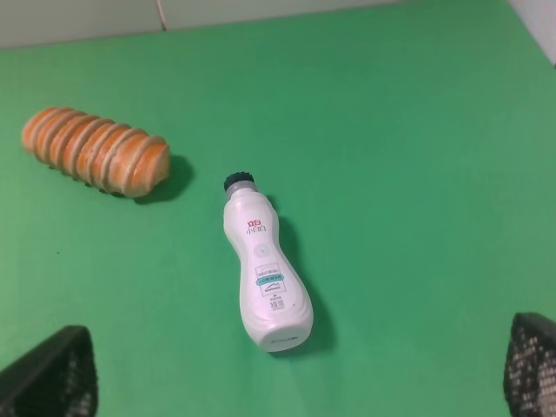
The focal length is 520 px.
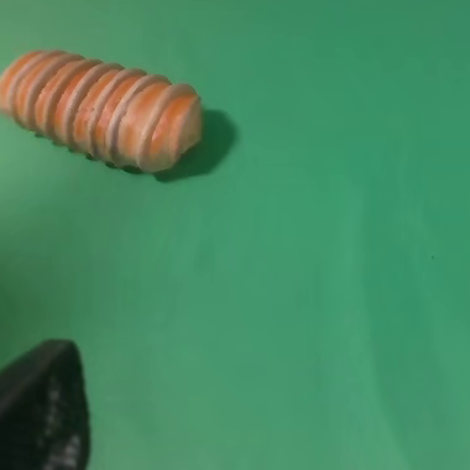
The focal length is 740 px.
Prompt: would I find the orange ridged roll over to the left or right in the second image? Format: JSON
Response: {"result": "left"}

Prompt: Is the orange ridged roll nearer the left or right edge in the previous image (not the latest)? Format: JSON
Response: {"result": "left"}

